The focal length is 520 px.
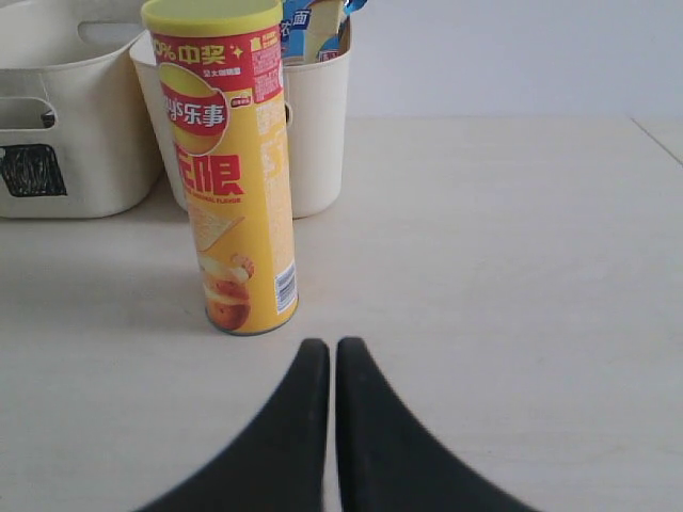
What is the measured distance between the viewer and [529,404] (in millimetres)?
315

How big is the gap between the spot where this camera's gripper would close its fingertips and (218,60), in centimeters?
18.5

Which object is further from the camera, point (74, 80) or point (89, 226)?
point (89, 226)

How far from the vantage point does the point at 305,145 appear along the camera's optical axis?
0.428 meters

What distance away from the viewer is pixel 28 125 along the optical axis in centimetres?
43.4

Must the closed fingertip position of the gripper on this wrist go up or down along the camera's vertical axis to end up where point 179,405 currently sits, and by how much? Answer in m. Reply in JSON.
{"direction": "down", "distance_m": 0.071}

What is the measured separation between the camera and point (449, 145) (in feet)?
1.957

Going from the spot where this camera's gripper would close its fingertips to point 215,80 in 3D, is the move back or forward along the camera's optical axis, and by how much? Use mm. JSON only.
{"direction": "forward", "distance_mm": 139}

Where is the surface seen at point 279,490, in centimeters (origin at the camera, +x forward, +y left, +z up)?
(6.3, 0.7, -3.0)

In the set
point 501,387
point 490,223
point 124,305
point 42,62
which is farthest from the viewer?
point 42,62

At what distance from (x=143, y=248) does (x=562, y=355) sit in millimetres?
333

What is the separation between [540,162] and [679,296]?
0.211 meters

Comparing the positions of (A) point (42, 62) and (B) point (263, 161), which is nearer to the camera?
(B) point (263, 161)

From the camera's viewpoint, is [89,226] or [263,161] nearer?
[263,161]

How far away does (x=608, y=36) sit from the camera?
59.7 centimetres

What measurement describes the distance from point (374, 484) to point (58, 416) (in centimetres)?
30.9

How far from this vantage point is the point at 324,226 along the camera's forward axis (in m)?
0.468

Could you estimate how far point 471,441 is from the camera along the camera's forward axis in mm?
296

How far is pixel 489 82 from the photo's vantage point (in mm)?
631

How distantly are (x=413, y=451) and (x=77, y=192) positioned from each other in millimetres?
454

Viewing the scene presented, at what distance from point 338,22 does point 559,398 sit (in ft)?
1.150

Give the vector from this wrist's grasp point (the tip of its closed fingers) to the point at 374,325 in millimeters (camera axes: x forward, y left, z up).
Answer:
(248, -24, -33)

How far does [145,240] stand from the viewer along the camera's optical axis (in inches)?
17.81

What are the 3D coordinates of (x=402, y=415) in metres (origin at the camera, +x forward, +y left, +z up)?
(0.084, -0.010, -0.029)

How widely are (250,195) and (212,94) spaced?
0.202ft

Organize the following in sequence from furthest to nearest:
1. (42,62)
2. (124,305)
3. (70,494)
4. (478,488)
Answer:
(42,62), (124,305), (70,494), (478,488)

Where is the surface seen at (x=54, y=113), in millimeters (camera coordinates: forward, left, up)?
(408, 219, 93)
